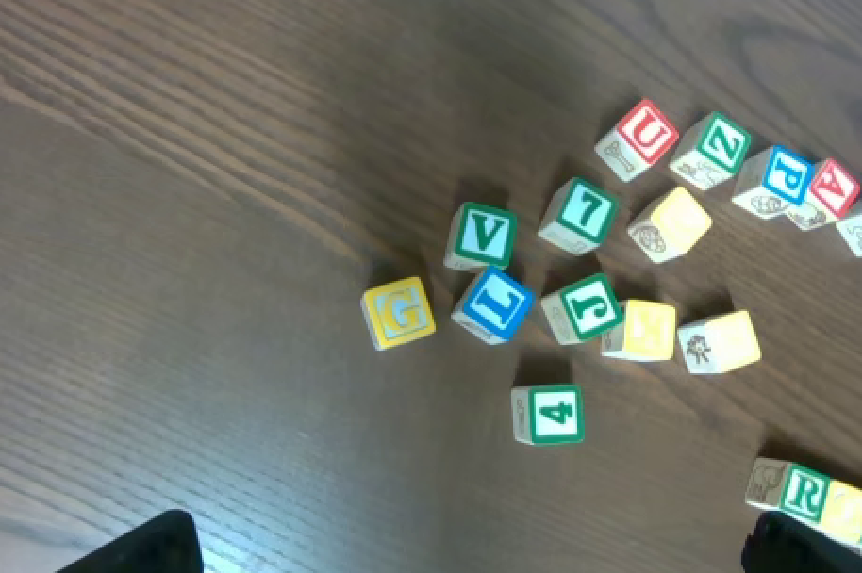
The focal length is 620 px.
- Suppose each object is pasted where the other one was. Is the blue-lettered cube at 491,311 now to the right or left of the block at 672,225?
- Right
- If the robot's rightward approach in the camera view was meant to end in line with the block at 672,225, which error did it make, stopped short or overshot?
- Stopped short
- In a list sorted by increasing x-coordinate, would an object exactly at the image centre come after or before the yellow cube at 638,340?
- Before
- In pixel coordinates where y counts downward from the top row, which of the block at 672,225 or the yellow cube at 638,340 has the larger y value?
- The yellow cube
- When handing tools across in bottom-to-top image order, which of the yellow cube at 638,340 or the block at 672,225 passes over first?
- The yellow cube
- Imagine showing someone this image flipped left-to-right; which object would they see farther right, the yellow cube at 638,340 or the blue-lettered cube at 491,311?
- The blue-lettered cube
